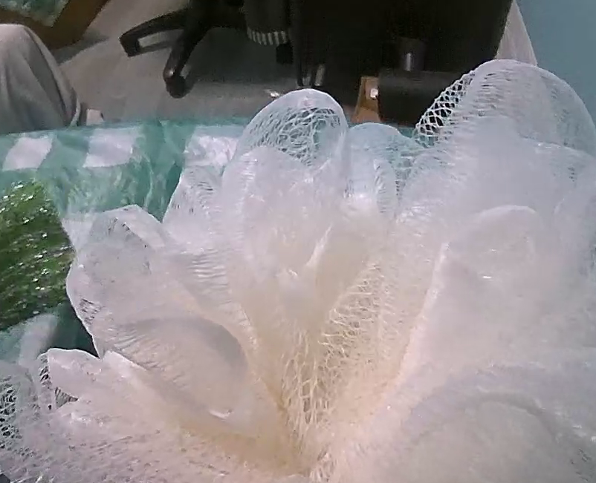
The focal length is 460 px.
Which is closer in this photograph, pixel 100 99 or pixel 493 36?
pixel 493 36

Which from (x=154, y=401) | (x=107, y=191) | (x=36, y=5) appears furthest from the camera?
(x=36, y=5)

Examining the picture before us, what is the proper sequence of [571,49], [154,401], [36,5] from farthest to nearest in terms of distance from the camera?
[36,5] > [571,49] > [154,401]

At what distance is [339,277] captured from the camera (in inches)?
3.57

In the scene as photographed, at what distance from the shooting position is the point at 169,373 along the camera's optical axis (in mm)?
77

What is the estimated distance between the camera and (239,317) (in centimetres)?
8.6

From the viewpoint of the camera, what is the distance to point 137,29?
1.39m

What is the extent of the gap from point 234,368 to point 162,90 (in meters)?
1.42

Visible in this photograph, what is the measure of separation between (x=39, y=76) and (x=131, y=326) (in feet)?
4.30

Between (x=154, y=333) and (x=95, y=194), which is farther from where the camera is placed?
(x=95, y=194)

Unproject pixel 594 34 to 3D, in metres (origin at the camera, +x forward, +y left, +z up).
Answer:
(0.465, -0.370, 0.294)

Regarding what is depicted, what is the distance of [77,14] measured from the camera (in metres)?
1.56

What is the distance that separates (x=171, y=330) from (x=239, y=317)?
0.01 metres

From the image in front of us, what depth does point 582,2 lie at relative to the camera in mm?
491

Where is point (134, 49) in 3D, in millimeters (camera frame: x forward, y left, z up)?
(1450, 569, 696)

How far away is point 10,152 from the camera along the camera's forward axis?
0.921 feet

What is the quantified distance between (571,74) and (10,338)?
710 millimetres

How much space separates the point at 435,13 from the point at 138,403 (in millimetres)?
1045

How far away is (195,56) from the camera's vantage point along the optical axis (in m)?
1.41

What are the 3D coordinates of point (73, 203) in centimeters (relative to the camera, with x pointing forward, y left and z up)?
(24.9, 13.1, 2.7)

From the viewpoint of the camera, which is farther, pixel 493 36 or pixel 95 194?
pixel 493 36

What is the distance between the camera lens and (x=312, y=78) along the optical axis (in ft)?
4.01

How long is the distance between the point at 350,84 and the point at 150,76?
0.65 m
